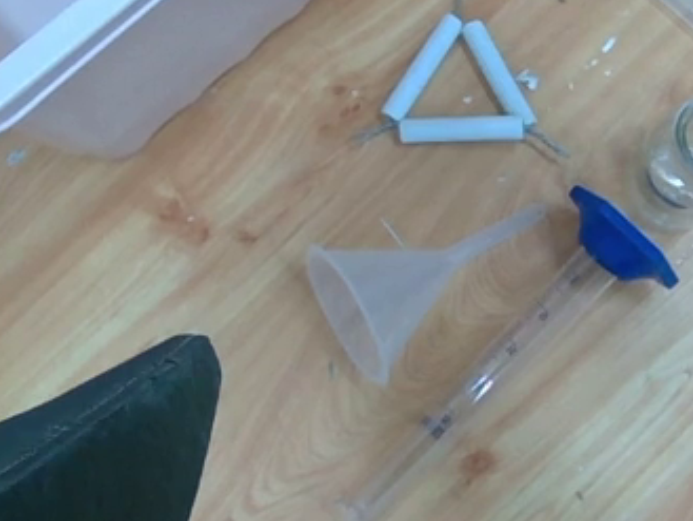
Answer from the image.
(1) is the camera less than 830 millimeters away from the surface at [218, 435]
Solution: Yes.
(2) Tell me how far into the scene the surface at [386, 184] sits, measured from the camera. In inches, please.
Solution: Approx. 16.1 inches.
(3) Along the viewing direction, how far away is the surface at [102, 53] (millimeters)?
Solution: Approx. 307 millimeters.
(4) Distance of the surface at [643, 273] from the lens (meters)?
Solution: Approx. 0.359 meters.
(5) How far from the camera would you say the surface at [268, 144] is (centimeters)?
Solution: Approx. 41.8 centimeters.
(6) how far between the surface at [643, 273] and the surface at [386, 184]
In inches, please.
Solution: Approx. 4.7 inches.
